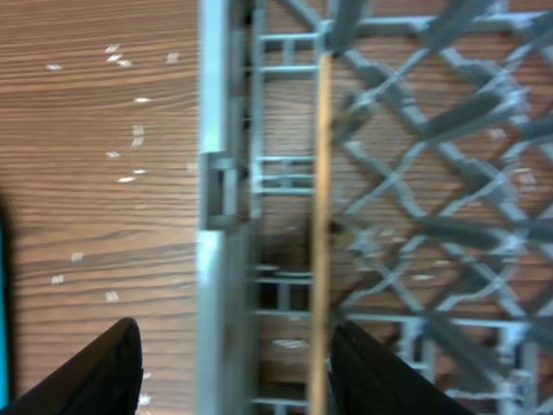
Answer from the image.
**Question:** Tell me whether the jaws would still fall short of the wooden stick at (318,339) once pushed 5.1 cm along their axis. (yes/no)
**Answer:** yes

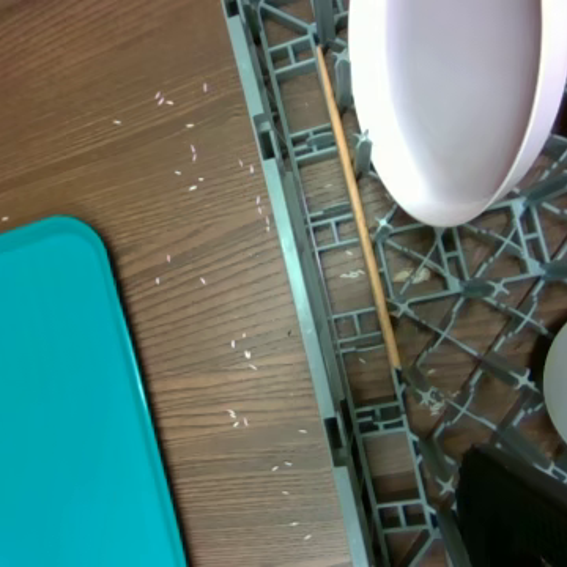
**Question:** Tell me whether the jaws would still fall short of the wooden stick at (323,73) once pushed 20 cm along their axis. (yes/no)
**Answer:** yes

